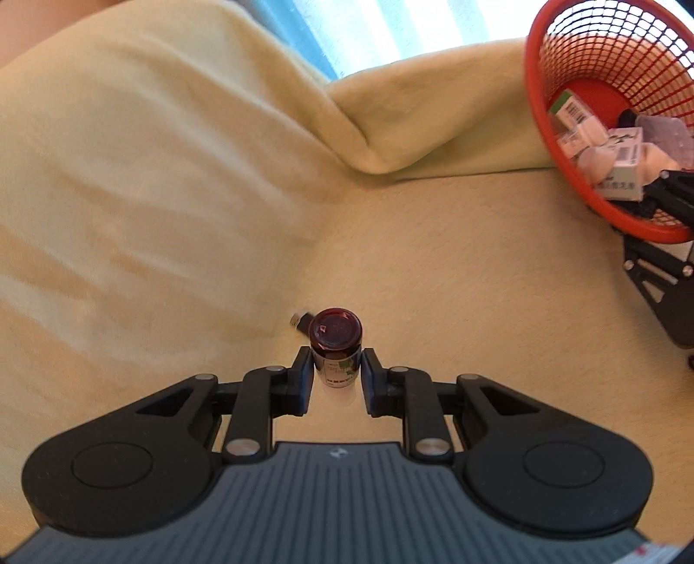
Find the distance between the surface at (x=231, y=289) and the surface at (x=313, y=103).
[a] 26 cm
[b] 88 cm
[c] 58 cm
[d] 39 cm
a
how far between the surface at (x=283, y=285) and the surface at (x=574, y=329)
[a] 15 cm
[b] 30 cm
b
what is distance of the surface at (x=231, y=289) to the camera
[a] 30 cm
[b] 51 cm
a
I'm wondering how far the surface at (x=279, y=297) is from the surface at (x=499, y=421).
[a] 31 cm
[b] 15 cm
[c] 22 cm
a
